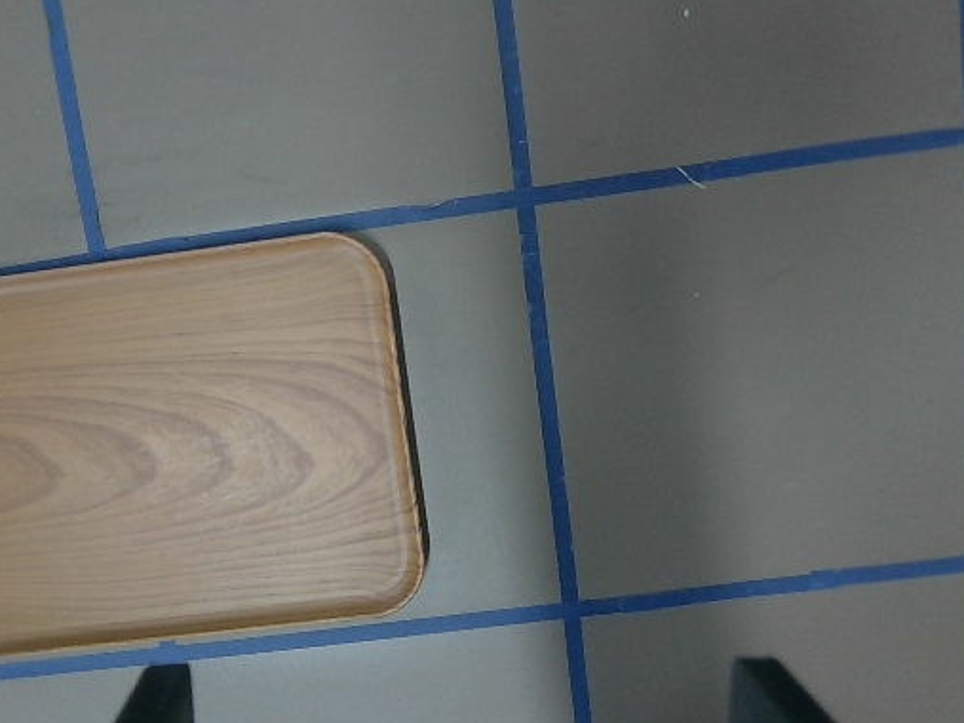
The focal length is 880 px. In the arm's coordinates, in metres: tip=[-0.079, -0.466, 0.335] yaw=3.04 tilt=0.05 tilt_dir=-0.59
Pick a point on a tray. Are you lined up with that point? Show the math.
Tray: pixel (151, 448)
Spot straight below the gripper: (438, 410)
Gap right in the picture ≈ -0.169 m
Gap up in the picture ≈ -0.019 m
Picture right, in the arm's axes = (cos(yaw), sin(yaw)) = (cos(3.04), sin(3.04)) = (-0.995, 0.101)
Picture up, in the arm's axes = (-sin(yaw), cos(yaw)) = (-0.101, -0.995)
Move = gap right × picture right + gap up × picture up = -0.169 × (-0.995, 0.101) + (-0.019) × (-0.101, -0.995) = (0.170, 0.002) m
Goal = tip + move = (-0.079, -0.466) + (0.170, 0.002) = (0.091, -0.464) m
Length of the move = √(0.170² + 0.002²) = 0.170 m
Lined up (within 0.02 m)? 0.170 ≥ 0.02, so no
